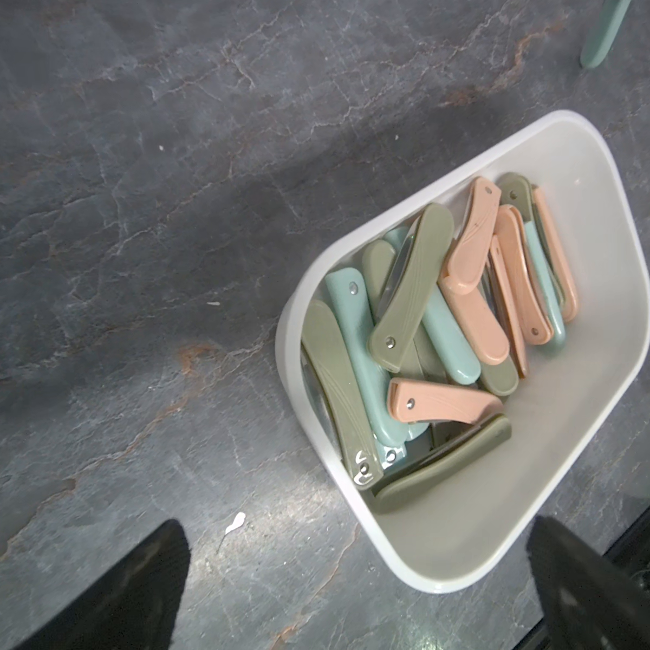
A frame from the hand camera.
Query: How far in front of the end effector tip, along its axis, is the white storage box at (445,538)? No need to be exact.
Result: approximately 6 centimeters
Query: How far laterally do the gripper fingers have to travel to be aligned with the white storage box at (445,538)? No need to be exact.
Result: 5 centimeters to the right
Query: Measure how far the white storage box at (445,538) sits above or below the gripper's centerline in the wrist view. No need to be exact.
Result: 9 centimeters down
